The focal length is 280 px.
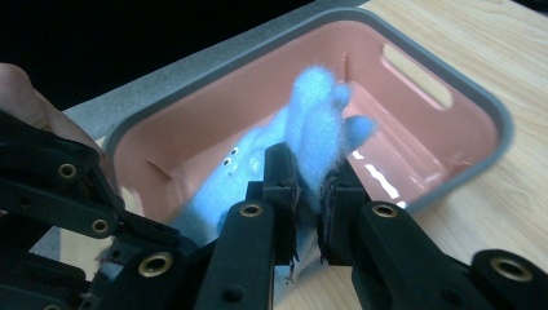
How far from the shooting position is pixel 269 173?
7.8 cm

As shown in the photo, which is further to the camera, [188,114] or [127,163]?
[188,114]

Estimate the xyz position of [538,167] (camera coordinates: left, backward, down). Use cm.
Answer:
(-22.4, -23.7, 1.1)

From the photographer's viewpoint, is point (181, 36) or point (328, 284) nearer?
point (328, 284)

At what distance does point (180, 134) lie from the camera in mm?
288

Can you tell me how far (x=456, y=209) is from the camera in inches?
9.19

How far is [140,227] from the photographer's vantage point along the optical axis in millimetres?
108

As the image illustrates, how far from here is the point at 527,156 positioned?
24.3cm

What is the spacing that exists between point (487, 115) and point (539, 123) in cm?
12.1

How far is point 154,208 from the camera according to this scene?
26.5 cm

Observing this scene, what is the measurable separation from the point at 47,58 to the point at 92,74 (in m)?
0.14

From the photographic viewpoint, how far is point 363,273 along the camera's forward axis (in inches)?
2.60

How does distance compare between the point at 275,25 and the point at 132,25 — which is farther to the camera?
the point at 275,25

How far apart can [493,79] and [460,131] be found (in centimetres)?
12.6

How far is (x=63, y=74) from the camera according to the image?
3.523ft

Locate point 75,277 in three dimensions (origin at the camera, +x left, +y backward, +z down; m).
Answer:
(0.086, -0.121, 0.053)

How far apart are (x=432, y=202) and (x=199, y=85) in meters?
0.21

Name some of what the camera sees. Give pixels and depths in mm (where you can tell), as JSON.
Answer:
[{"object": "pink bin", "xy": [481, 110], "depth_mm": 191}, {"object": "blue plush monster", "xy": [304, 132]}]
